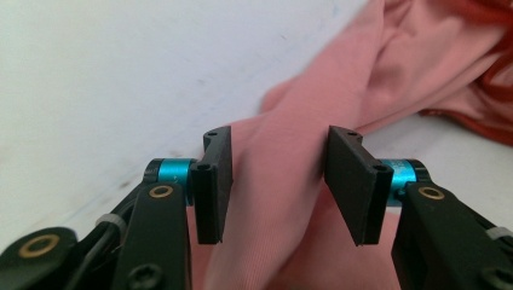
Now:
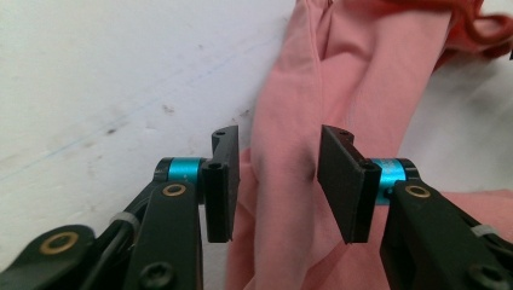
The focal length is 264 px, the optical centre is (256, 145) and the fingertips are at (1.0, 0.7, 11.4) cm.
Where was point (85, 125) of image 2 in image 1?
[100, 180]
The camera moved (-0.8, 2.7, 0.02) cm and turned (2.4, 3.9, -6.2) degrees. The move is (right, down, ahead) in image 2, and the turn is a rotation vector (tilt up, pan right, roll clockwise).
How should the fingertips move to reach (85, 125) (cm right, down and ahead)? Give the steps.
Same point in image 1: (100, 180)
Lens distortion: small
Without the rotation = (100, 180) rotated by (-2.4, -3.9, 6.2) degrees = (70, 174)
Parallax in y = 174 − 125 = 49 px
Pixels from centre = 174 − 145 = 29 px
Depth = (focal length × move down − pixels from centre × move ahead) ÷ parallax = (264 × 2.7 − 29 × 0.02) ÷ 49 = (712.8 − 0.58) ÷ 49 = 712.22 ÷ 49 = 14.5 cm
Right of the camera = (x − centre x) × depth ÷ focal length = (85 − 256) × 14.5 ÷ 264 = -9.4 cm
Down from the camera = (y − centre y) × depth ÷ focal length = (125 − 145) × 14.5 ÷ 264 = -1.1 cm
Offset = (right, down, depth) − fingertips = (-9.4, -1.1, 14.5) − (1.0, 0.7, 11.4) = (-10.4, -1.8, 3.1) cm
Between the fingers? no
